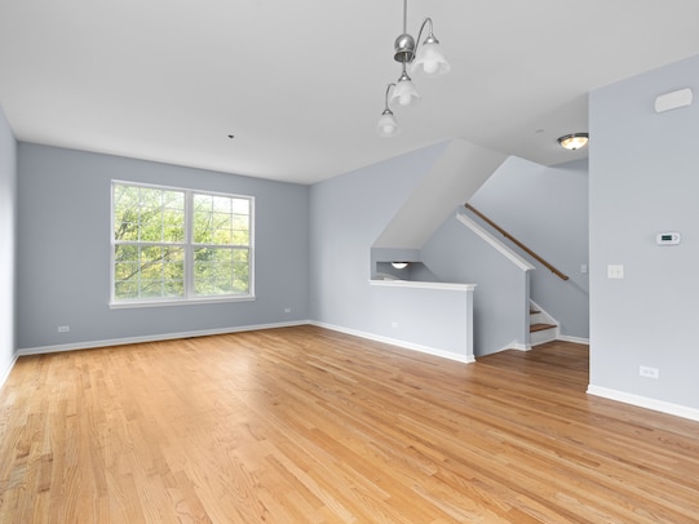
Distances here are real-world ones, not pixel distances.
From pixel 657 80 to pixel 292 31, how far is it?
287cm

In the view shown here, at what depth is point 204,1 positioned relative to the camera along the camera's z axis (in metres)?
2.33

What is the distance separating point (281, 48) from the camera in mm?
2802

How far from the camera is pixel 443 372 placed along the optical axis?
4.19 metres

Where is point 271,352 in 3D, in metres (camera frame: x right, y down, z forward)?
(-1.02, 1.21, 5.19)

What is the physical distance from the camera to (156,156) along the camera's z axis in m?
5.81

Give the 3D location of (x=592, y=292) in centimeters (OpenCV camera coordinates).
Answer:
(216, 27, 329)

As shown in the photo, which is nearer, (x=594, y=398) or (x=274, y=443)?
(x=274, y=443)

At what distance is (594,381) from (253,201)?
5812mm

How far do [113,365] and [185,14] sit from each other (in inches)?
156

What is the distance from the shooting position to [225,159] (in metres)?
5.87

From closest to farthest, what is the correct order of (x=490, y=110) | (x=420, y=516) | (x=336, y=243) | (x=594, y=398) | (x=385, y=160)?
(x=420, y=516) → (x=594, y=398) → (x=490, y=110) → (x=385, y=160) → (x=336, y=243)

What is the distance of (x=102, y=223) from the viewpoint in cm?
572

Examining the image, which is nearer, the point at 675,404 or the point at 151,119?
the point at 675,404

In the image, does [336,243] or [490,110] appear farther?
[336,243]

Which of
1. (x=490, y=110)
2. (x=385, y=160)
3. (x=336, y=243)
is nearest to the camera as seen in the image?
(x=490, y=110)

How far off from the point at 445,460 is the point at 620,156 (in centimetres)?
282

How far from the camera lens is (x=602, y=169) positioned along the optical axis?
3.21 m

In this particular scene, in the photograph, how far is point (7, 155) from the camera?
4400mm

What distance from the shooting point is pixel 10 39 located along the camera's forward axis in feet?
9.20

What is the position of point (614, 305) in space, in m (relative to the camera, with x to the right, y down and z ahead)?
(2.26, 0.37, 3.15)

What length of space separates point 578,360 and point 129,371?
5.26m

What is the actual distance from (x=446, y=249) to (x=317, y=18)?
454cm
